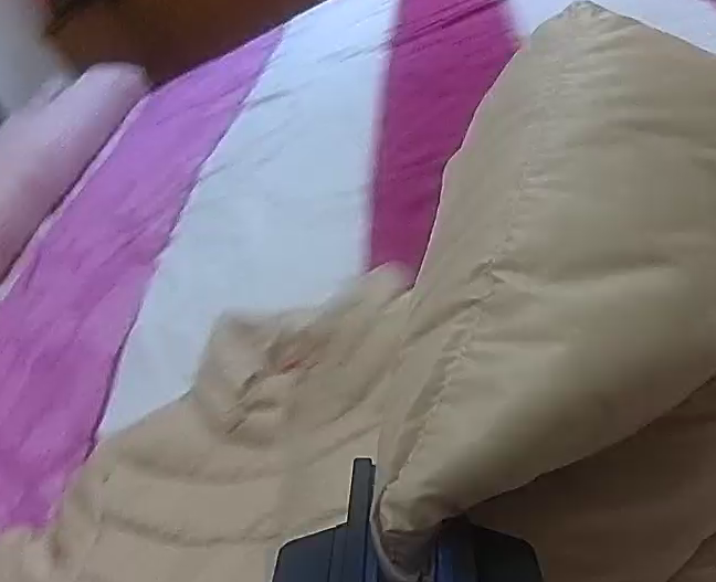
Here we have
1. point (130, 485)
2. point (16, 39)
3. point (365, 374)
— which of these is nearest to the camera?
point (365, 374)

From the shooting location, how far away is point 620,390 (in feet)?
0.28

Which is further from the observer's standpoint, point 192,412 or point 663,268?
point 192,412

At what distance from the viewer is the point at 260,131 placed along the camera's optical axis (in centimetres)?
93.9

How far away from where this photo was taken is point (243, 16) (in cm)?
213.1

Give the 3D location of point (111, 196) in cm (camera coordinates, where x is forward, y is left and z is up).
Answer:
(112.1, 42.7, 16.5)

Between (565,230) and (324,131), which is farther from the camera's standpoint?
(324,131)

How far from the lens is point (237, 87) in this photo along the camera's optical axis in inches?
48.47

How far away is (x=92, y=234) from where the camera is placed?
1.00 metres

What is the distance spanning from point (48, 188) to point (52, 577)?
0.99 meters

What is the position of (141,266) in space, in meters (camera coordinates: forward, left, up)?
(0.804, 0.263, 0.031)

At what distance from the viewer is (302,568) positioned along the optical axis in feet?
0.28

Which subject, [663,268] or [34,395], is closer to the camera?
[663,268]

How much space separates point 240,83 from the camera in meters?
1.25

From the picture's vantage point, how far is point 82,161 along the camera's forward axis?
1.38m

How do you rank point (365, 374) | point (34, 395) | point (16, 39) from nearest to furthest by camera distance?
point (365, 374) → point (34, 395) → point (16, 39)

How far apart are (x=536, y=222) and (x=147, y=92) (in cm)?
177.1

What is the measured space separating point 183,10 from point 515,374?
91.94 inches

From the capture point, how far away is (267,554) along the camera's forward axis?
1.218 feet

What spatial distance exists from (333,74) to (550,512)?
0.95 meters

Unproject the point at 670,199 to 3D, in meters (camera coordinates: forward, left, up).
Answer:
(0.089, -0.044, 0.013)

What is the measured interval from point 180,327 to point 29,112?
110.8 cm

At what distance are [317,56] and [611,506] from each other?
109.2cm
